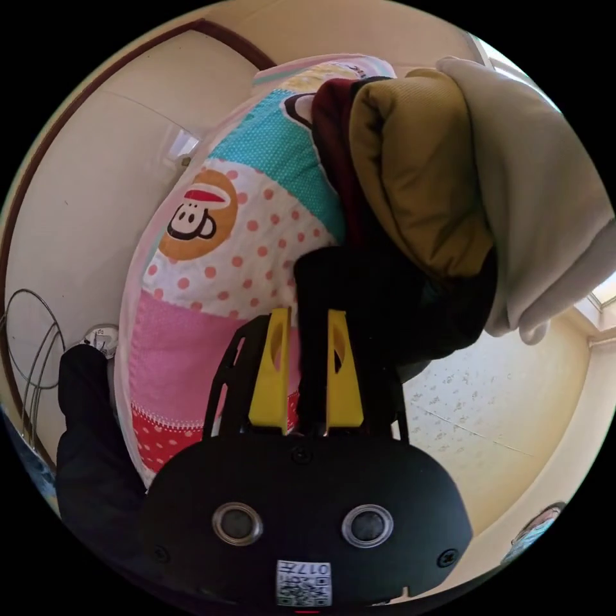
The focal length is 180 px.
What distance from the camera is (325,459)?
4.4 centimetres

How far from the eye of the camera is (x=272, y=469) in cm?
4.1

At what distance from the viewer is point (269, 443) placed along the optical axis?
48mm

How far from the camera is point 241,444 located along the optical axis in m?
0.047

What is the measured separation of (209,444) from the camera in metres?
0.045

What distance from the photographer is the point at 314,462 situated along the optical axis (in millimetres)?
44

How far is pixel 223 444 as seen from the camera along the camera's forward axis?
46 millimetres

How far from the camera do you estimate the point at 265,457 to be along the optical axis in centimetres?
4.4

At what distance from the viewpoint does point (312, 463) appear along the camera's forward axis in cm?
4.3

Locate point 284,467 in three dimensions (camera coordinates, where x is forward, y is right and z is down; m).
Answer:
(0.042, -0.008, 0.046)
